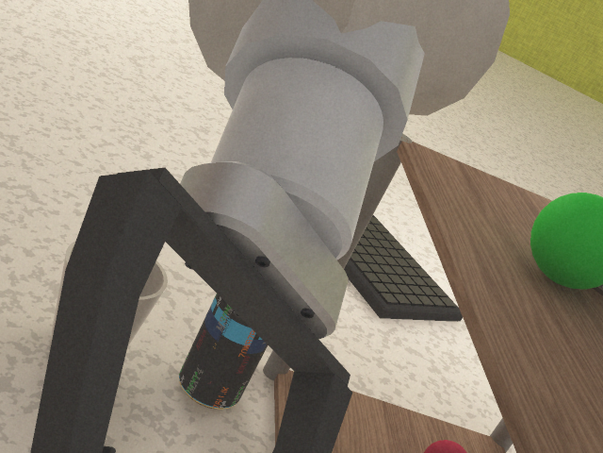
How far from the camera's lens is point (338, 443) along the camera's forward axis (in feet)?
2.097

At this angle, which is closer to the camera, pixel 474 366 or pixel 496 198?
pixel 496 198

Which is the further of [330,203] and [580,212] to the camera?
[580,212]

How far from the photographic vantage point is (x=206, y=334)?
1.974ft

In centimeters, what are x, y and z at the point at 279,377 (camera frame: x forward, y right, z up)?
(68.0, -1.9, -12.9)

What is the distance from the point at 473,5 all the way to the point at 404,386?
49.1 centimetres

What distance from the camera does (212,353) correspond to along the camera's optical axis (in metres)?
0.599

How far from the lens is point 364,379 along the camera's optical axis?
0.750 meters

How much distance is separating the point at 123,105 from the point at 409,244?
0.428 m

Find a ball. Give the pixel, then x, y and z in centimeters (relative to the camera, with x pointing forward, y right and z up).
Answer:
(580,241), at (43.9, 15.5, -0.8)

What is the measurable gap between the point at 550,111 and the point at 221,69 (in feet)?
7.770

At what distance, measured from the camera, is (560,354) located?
0.388m

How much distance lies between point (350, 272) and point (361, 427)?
10.58 inches

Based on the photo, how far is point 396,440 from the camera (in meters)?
0.675

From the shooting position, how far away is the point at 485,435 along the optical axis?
0.740 meters

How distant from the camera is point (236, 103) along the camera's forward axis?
31.2cm

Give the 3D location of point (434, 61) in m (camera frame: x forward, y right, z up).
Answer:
(0.351, 0.059, 0.073)
